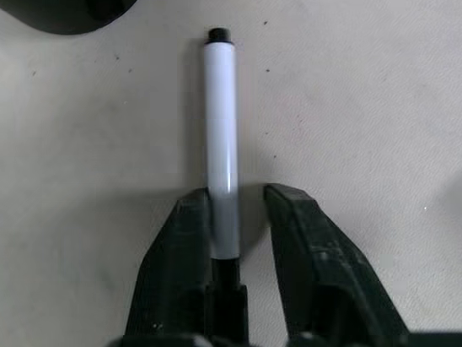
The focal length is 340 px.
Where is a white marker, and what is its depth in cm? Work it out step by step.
Position in the image: (219, 53)
Opposite edges: (218, 28), (224, 259)
Span in pixels = √((224 - 218)² + (259 - 28)²) = 231 px
Real span ≈ 7.3 cm
Depth = focal length · real span / span in pixels = 340 · 7.3 / 231 = 10.7 cm
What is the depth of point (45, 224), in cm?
11.2
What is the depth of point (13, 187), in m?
0.11
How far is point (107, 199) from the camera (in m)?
0.11
